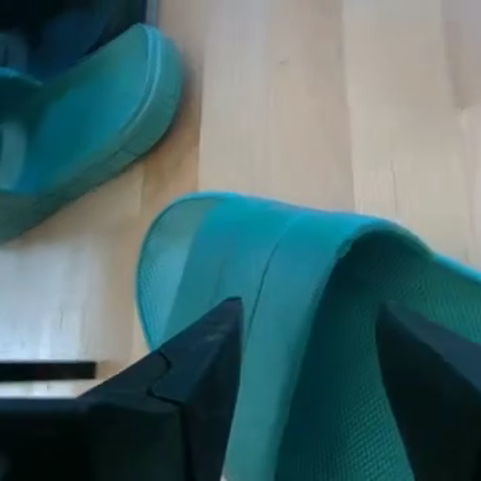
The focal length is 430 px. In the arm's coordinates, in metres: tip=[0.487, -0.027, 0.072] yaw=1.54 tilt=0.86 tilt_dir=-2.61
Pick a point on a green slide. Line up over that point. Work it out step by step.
Green slide: at (52, 135)
Going straight down, the gripper lands at: (396, 347)
Error right in the image ≈ -0.215 m
Error up in the image ≈ 0.153 m
Image right, in the arm's axes = (cos(yaw), sin(yaw)) = (cos(1.54), sin(1.54)) = (0.031, 1.000)
Image up, in the arm's axes = (-sin(yaw), cos(yaw)) = (-1.000, 0.031)
Move = error right * image right + error up * image up = -0.215 * (0.031, 1.000) + 0.153 * (-1.000, 0.031) = (-0.160, -0.210) m
New position = tip + move = (0.487, -0.027) + (-0.160, -0.210) = (0.327, -0.237) m
Distance to move = sqrt((-0.160)^2 + (-0.210)^2) = 0.264 m
Lined up to begin with (within 0.02 m)? 0.264 >= 0.02, so no
